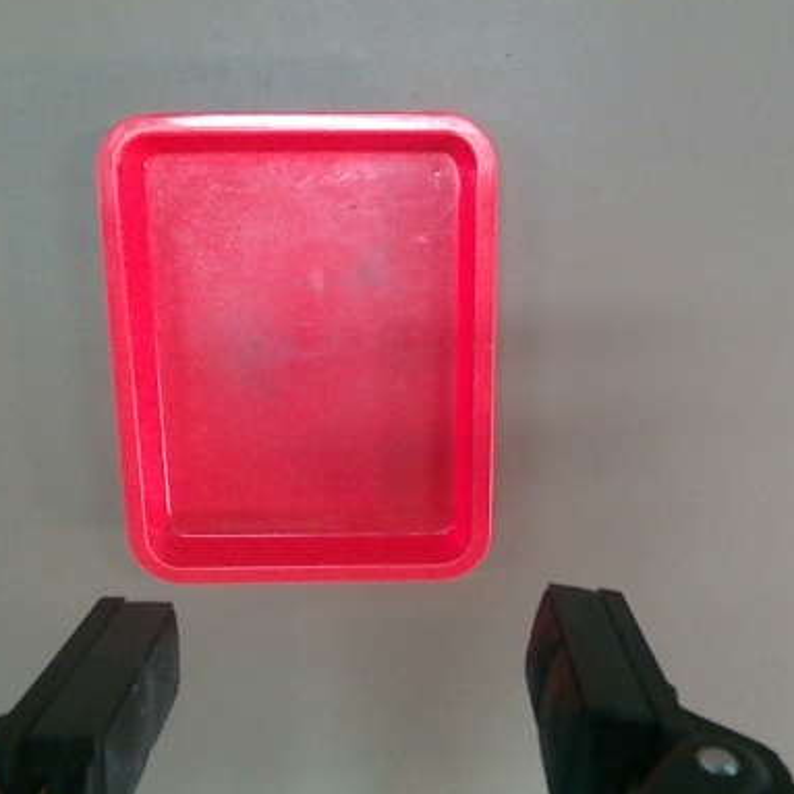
Query: Could you tell me the width of the red tray?
A) 5.7 cm
B) 56.6 cm
C) 12.3 cm
D) 26.4 cm
Result: D)
Query: At what distance from the camera does the red tray appear?
A) 58.1 cm
B) 31.5 cm
Result: A)
